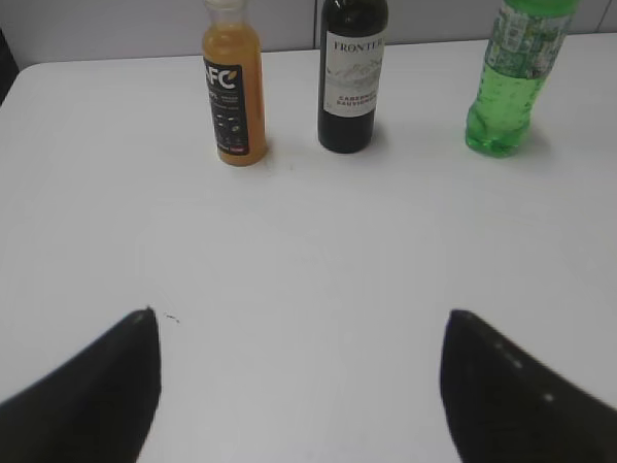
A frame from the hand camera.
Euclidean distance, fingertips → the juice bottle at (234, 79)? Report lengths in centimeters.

37.2 centimeters

